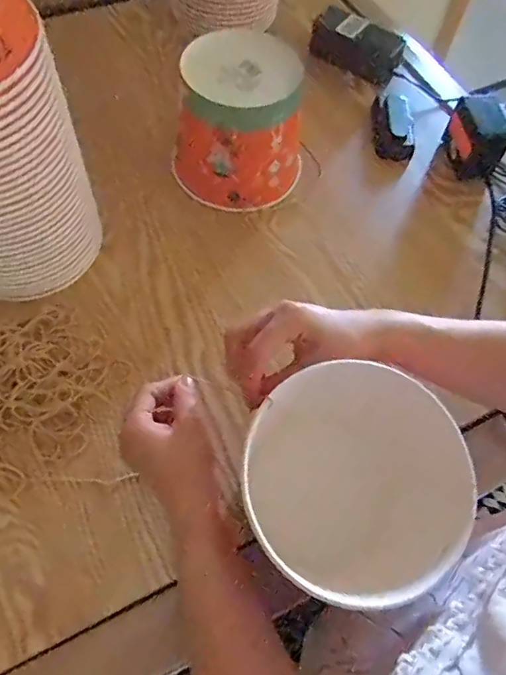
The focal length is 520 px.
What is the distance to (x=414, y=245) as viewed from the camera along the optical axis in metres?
0.646

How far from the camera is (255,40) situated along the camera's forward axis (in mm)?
576

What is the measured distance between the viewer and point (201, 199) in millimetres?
633

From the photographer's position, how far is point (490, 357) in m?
0.443

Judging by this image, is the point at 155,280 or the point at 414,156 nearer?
the point at 155,280

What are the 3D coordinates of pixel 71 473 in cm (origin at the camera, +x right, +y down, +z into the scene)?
(-16.5, 12.3, 47.2)

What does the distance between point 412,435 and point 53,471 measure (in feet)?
1.028

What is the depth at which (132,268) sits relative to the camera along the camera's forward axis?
591 mm

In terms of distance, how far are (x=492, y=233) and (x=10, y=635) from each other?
64.9 cm

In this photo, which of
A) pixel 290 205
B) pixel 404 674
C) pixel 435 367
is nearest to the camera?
pixel 404 674

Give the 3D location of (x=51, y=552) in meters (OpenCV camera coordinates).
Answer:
(-0.173, 0.184, 0.446)

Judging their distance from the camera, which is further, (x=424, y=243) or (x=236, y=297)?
(x=424, y=243)

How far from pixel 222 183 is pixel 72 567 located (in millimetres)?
423

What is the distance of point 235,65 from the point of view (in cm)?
56.6

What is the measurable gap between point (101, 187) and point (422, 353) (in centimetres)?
43.9

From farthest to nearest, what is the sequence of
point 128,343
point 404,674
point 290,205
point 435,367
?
point 290,205
point 128,343
point 435,367
point 404,674

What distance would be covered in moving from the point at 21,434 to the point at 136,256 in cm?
23.4

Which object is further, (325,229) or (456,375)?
(325,229)

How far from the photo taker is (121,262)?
0.593m

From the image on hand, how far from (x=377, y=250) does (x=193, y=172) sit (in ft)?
0.790

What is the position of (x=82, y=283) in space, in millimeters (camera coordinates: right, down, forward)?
(-185, -59, 566)

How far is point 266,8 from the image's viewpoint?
833mm

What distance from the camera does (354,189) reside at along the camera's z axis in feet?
2.200
